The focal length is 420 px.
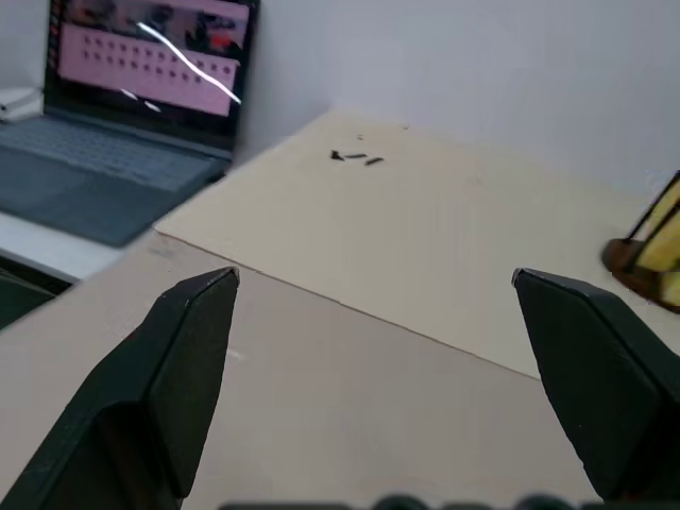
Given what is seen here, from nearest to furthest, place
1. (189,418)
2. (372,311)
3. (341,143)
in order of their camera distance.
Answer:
(189,418) < (372,311) < (341,143)

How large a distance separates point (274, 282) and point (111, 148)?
41.9cm

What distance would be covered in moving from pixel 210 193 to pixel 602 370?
34.9cm

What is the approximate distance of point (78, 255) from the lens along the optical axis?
0.381 metres

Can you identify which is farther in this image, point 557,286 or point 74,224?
point 74,224

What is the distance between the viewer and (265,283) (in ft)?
0.952

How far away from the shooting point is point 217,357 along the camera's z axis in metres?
0.088

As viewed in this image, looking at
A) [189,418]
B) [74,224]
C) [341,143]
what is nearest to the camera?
[189,418]

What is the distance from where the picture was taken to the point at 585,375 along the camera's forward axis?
7.5 centimetres

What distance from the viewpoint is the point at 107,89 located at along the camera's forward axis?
590 millimetres

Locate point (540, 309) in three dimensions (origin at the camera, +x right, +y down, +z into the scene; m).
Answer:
(0.044, 0.012, 0.092)

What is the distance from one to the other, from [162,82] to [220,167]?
148 millimetres

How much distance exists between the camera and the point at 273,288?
287mm

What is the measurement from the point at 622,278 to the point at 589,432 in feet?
1.196

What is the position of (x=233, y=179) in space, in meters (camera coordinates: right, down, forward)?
(-0.104, -0.074, 0.401)

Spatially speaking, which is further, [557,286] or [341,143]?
[341,143]

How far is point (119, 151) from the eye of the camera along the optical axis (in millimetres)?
563

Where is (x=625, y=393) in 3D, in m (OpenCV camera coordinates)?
(0.045, 0.022, 0.065)

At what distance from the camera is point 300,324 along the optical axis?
0.264 m

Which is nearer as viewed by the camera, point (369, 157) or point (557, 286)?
point (557, 286)

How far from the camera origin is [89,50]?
0.579 m

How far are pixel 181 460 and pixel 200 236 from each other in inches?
10.62

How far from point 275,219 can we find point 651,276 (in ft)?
1.073
